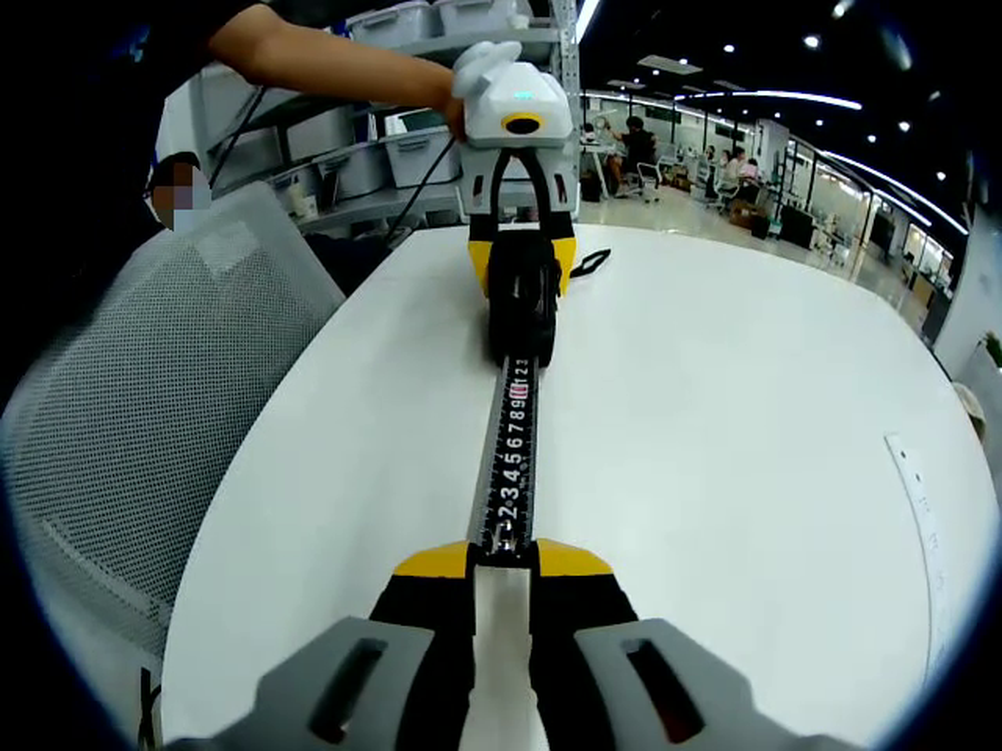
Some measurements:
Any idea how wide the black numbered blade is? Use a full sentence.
The width across the black numbered blade works out to 0.021 meters.
